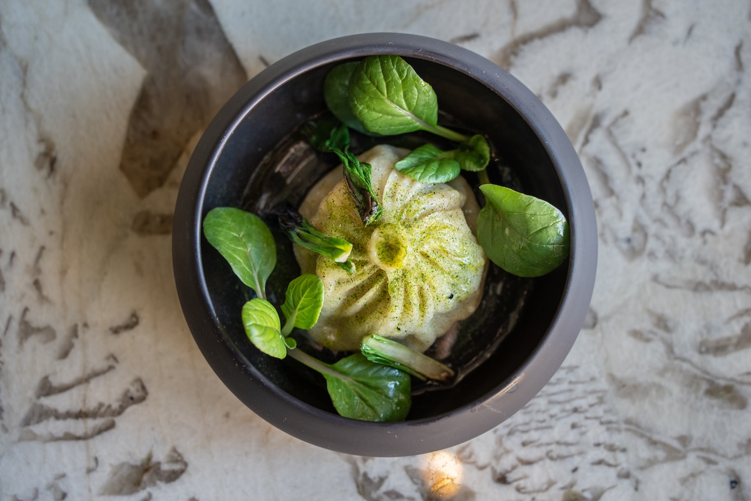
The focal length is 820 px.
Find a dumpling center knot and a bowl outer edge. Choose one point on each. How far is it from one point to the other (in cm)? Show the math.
Dumpling center knot: pixel (388, 247), depth ≈ 31.8 cm
Bowl outer edge: pixel (316, 418), depth ≈ 28.8 cm
Difference across the image ≈ 6.5 cm
Depth difference = 31.8 - 28.8 = 3.0 cm
Straight-line distance = √(difference across the image² + depth difference²) = √(6.5² + 3.0²) = 7.2 cm
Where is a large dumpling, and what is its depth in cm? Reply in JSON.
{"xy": [395, 258], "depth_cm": 31.3}
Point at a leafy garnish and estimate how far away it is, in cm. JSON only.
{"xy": [363, 387], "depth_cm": 32.1}
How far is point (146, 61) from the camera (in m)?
0.360
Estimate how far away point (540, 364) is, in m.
0.292
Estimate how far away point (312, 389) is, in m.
0.342
